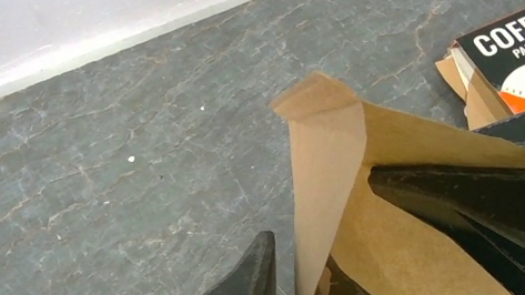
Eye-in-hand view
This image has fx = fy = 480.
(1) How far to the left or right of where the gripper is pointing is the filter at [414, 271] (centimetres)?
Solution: Right by 3.8 centimetres.
